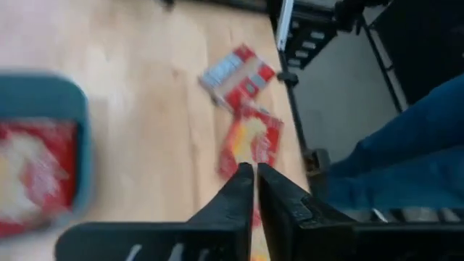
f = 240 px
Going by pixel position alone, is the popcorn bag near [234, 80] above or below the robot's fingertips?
above
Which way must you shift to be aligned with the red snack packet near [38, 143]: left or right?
left
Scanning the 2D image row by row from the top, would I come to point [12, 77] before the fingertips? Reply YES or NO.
YES
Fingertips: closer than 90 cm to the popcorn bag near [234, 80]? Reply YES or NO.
YES
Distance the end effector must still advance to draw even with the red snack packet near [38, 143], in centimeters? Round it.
19 cm
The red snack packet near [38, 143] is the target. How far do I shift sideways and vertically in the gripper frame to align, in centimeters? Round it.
left: 27 cm; down: 6 cm
